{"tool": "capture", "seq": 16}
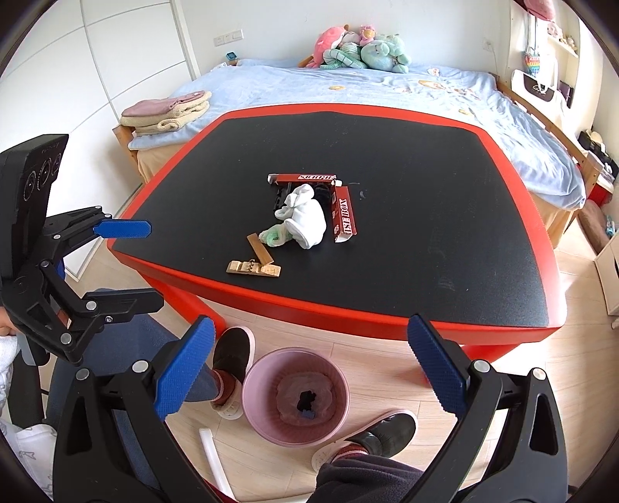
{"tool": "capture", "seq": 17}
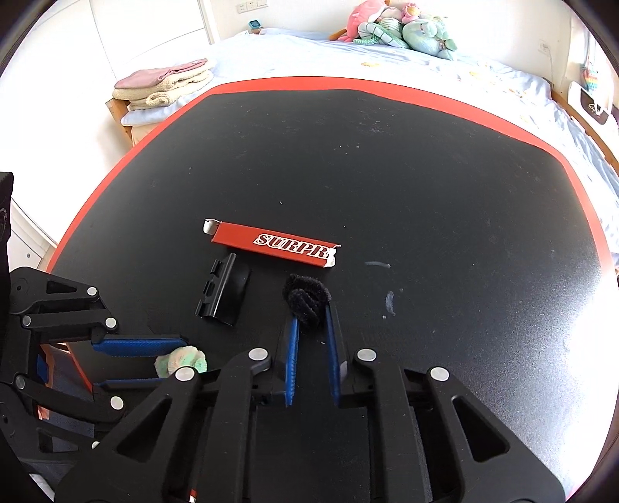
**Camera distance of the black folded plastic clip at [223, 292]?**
approx. 12.4 cm

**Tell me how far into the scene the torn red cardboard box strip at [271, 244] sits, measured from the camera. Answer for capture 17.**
approx. 13.9 cm

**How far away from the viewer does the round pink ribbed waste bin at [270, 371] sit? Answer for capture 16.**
approx. 48.2 cm

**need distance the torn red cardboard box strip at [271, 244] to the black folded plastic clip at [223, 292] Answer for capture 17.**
approx. 4.0 cm

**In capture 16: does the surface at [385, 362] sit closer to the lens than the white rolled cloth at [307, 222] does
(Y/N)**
N

